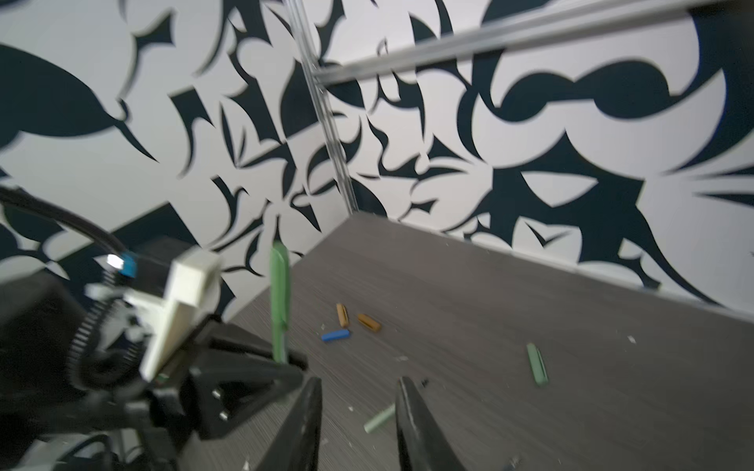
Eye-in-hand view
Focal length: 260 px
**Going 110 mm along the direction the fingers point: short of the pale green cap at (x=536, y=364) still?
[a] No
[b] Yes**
[b]

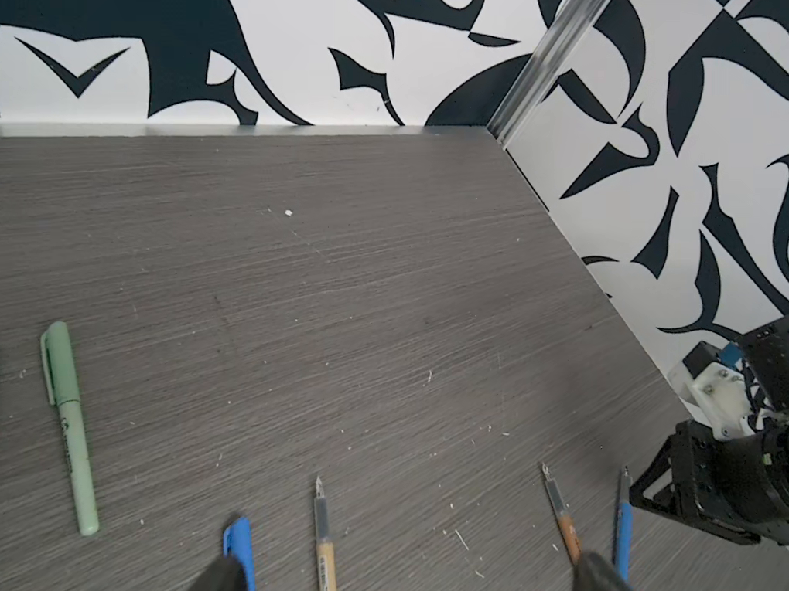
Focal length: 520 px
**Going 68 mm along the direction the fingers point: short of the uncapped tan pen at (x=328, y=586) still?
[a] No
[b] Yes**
[b]

